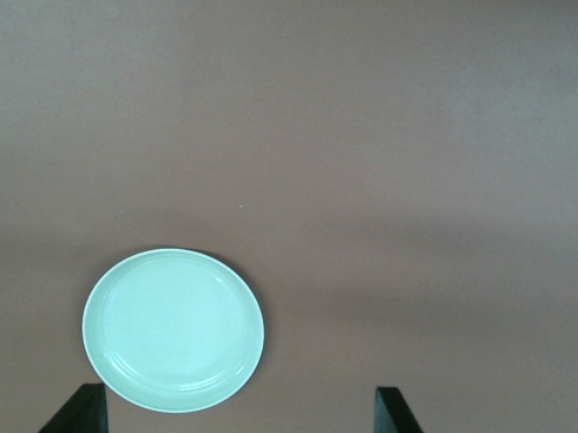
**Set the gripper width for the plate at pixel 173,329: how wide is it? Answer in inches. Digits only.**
7.8

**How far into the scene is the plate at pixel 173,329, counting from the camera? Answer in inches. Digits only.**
20.6

